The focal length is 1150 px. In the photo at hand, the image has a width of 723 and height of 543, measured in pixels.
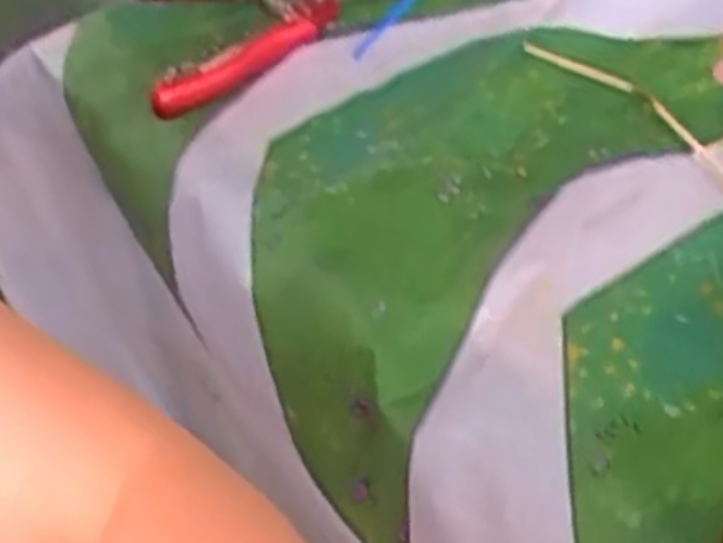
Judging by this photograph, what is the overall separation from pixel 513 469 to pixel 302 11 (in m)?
0.336

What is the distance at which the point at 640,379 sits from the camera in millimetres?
402

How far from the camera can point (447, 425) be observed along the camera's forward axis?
0.410 m

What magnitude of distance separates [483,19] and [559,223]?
0.180 metres

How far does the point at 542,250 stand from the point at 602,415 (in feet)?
0.265

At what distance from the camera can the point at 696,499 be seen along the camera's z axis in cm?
35.8

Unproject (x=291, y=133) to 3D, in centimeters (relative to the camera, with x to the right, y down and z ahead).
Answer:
(-3.3, -6.5, 55.5)

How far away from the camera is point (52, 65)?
681 mm

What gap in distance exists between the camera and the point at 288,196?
52.5 centimetres

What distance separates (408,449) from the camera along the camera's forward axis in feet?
1.402

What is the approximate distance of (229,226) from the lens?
0.534 metres

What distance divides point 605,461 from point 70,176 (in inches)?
17.15

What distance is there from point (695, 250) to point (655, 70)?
147 millimetres

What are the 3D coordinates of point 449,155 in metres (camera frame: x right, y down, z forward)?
(0.040, -0.053, 0.529)

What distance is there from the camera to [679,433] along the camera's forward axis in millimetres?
383

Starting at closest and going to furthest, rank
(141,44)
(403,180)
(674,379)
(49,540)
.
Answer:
(49,540), (674,379), (403,180), (141,44)

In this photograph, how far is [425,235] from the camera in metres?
0.476

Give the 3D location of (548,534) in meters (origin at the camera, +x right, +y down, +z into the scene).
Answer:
(0.061, 0.086, 0.370)

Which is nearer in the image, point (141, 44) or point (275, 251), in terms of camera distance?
point (275, 251)

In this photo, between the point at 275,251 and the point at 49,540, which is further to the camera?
the point at 275,251

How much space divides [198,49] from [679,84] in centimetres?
25.0

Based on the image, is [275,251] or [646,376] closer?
[646,376]

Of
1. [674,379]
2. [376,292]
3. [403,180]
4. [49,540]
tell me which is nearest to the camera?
[49,540]
